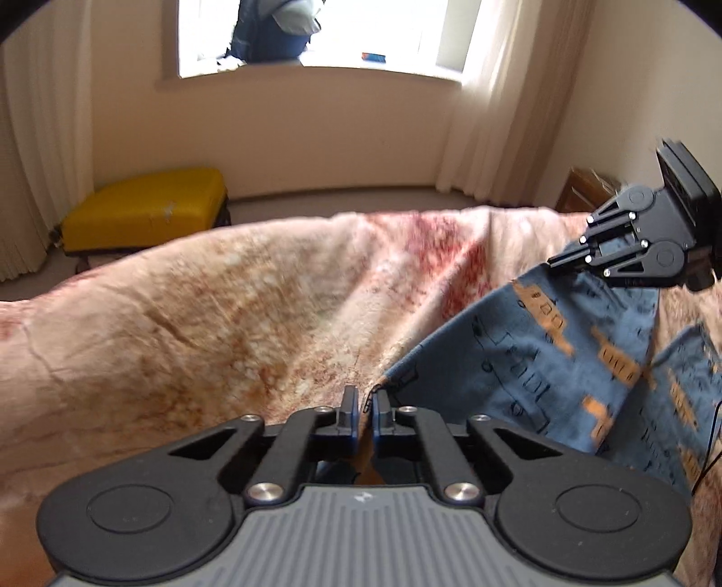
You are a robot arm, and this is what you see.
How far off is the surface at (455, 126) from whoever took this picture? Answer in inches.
57.1
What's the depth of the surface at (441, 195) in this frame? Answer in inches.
66.8
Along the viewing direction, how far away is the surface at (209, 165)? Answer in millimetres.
1227
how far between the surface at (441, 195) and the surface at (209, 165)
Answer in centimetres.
117.3
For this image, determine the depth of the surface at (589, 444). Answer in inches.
8.0
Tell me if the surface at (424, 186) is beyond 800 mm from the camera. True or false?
True.
